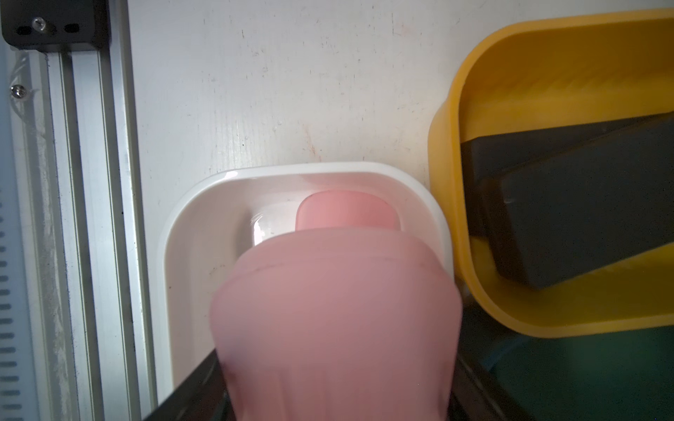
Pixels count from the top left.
> What's the camera's distance to the spot at (x=422, y=59) in inches?
7.5 inches
> please estimate depth for the spot at (x=515, y=157)
Give it in inches.
6.5 inches
> Tell me which of the spot at (x=482, y=59) and the spot at (x=339, y=47) sits nearer to the lens.
The spot at (x=482, y=59)
> From the spot at (x=422, y=59), how far is the spot at (x=515, y=157) in inches?
4.0 inches
